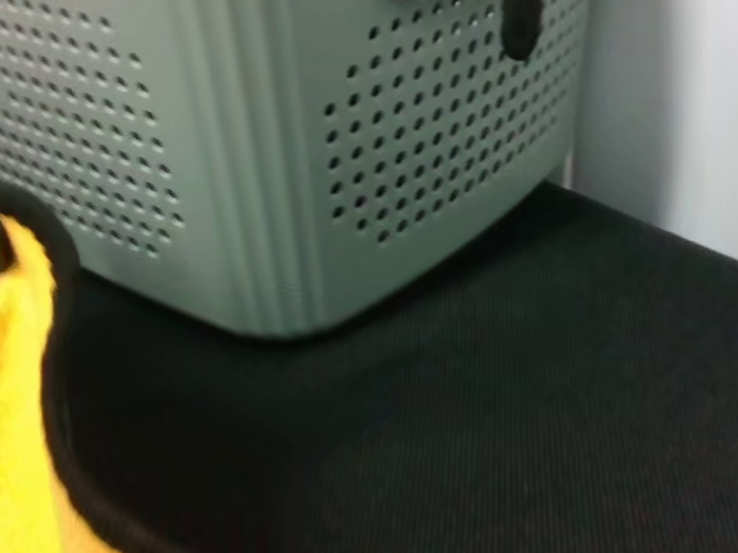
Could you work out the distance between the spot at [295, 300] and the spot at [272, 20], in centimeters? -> 10.3
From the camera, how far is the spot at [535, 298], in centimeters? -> 34.7
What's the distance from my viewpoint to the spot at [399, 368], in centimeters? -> 31.7
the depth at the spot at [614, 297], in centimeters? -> 34.6
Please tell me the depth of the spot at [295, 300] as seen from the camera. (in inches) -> 12.4
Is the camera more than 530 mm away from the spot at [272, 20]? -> no
